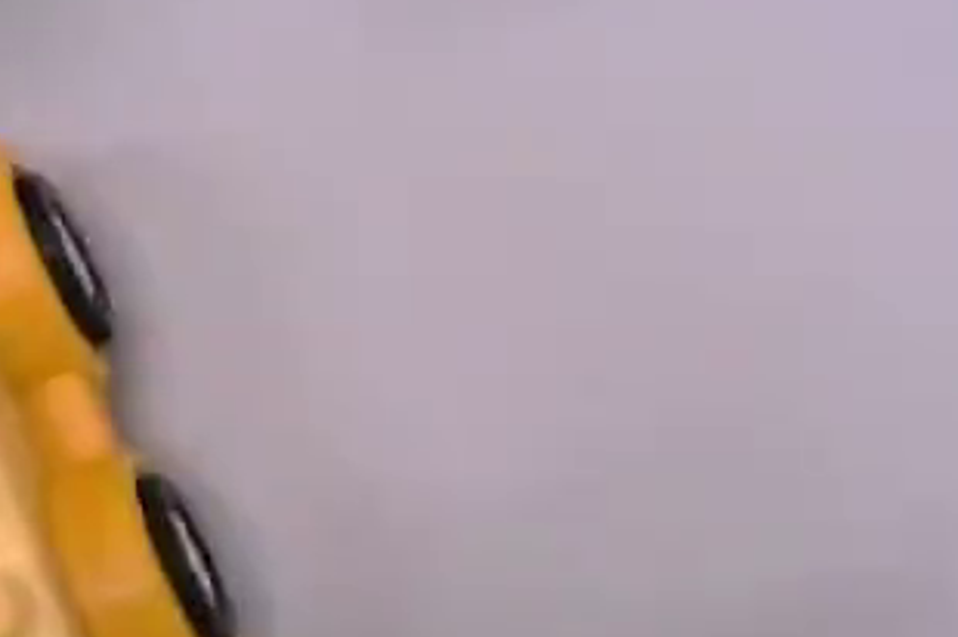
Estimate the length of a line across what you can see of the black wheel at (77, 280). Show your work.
Physical size ≈ 2.6 cm
Opposite edges: (23, 171), (107, 340)
Size in pixels = √((107 − 23)² + (340 − 171)²) = 189 px
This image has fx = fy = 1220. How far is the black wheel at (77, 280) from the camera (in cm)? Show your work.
Depth = focal length × physical size ÷ size in pixels = 1220 × 2.6 ÷ 189 = 16.8 cm
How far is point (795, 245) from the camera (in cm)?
19.6
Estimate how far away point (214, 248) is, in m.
0.194
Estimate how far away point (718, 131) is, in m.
0.199
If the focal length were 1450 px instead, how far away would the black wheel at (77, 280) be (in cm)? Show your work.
Depth = focal length × physical size ÷ size in pixels = 1450 × 2.6 ÷ 189 = 19.9 cm
